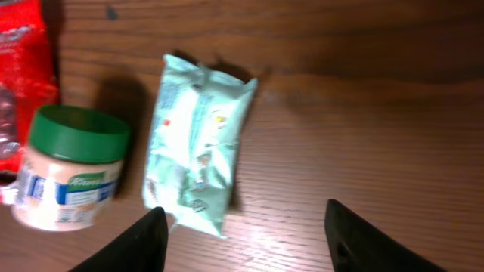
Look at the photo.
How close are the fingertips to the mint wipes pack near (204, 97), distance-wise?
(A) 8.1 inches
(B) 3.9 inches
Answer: (B) 3.9 inches
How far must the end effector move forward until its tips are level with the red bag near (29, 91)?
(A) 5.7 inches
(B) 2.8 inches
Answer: (A) 5.7 inches
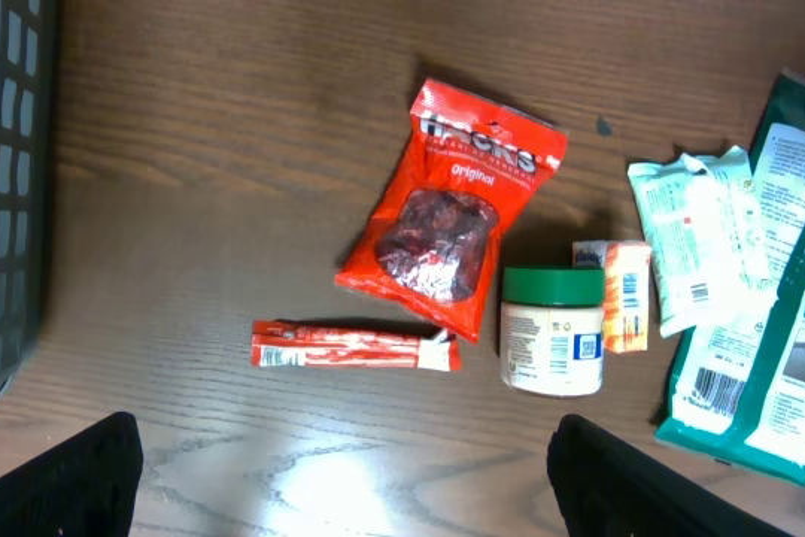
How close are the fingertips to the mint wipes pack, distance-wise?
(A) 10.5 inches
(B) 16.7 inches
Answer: (B) 16.7 inches
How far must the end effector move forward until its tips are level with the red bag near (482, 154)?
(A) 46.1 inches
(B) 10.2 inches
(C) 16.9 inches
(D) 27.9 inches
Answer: (B) 10.2 inches
